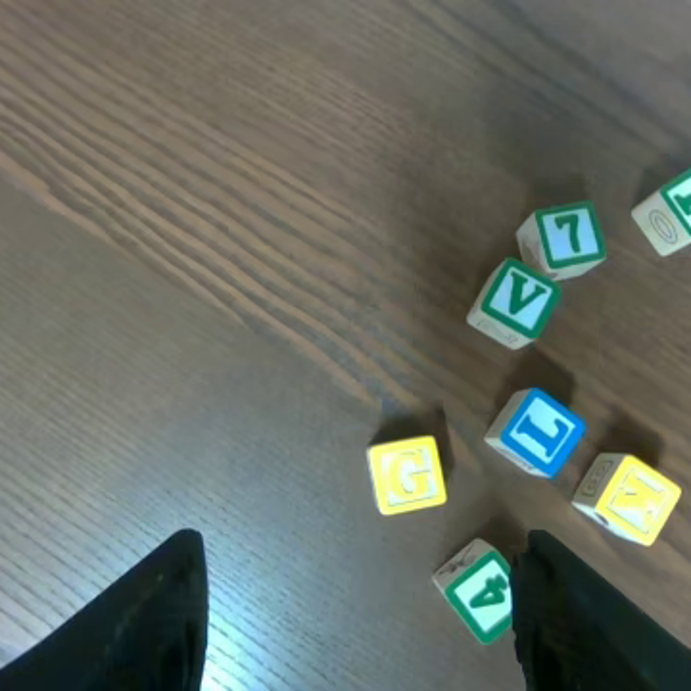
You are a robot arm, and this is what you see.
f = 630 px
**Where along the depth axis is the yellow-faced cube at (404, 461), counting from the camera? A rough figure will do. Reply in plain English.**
From where the picture was taken, the yellow-faced cube at (404, 461) is about 11 inches away.

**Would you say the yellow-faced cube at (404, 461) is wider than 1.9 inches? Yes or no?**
No.

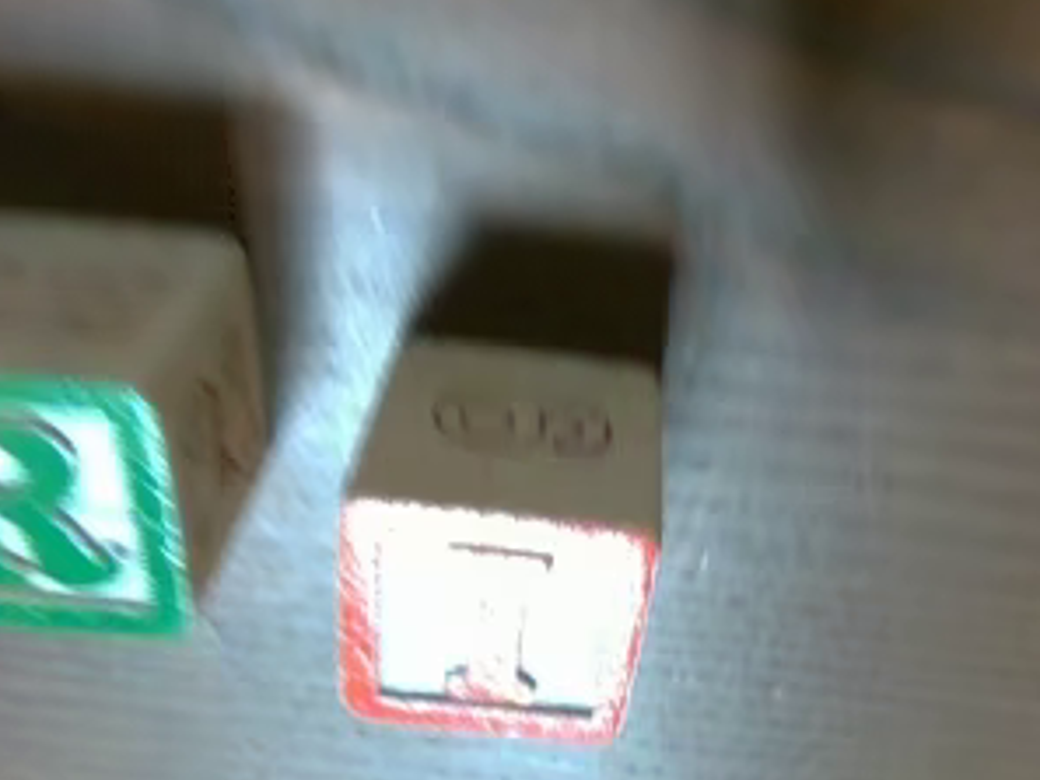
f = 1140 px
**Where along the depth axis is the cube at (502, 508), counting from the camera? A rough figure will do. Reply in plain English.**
From where the picture was taken, the cube at (502, 508) is about 4 inches away.

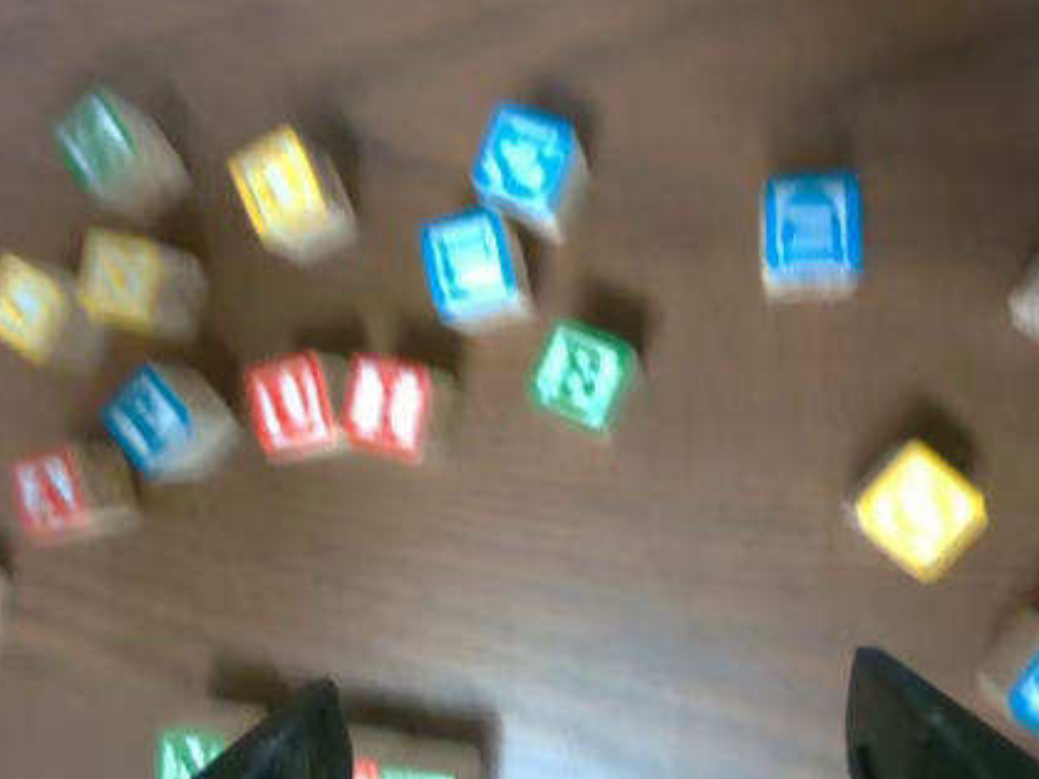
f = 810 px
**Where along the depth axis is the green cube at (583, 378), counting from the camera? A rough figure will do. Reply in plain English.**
From where the picture was taken, the green cube at (583, 378) is about 11 inches away.

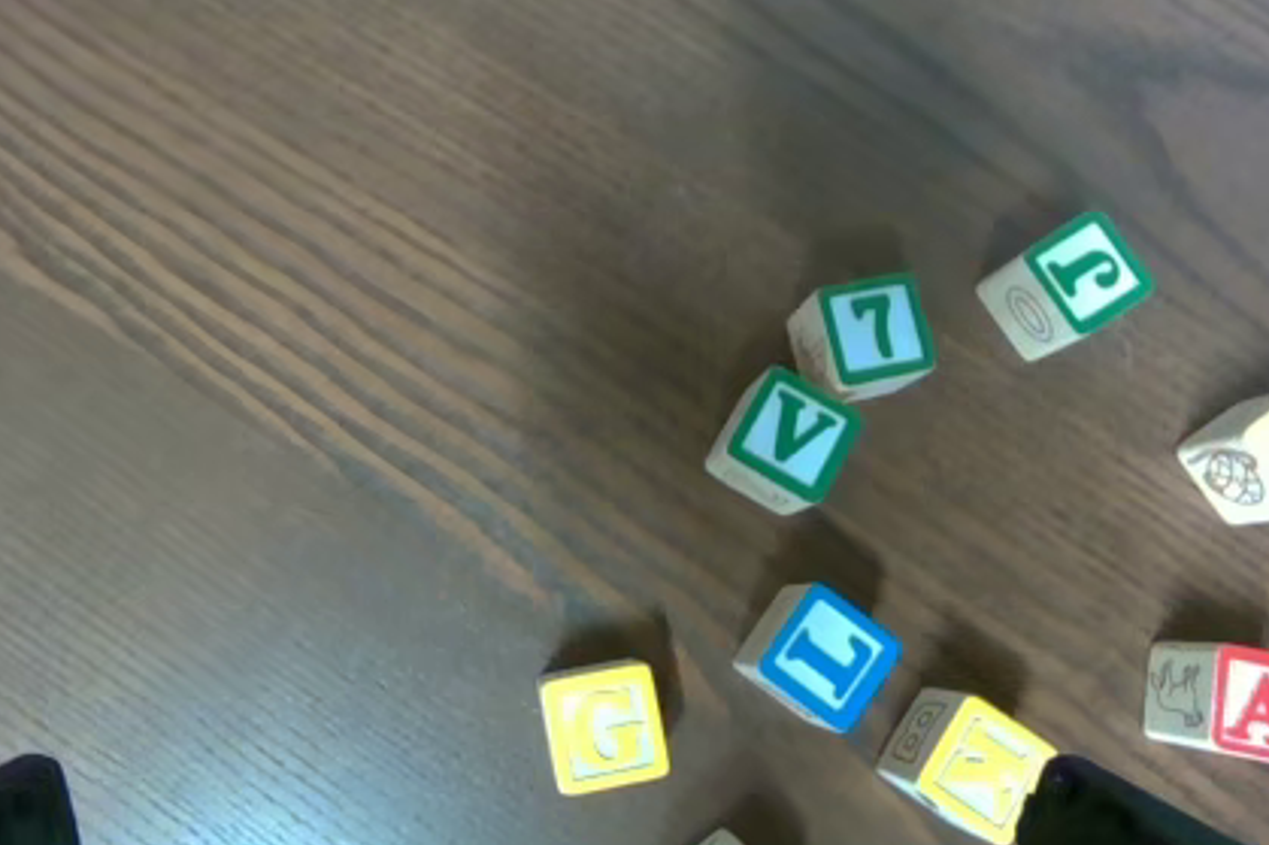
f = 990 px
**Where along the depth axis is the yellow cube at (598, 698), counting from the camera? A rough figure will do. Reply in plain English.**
From where the picture was taken, the yellow cube at (598, 698) is about 10 inches away.

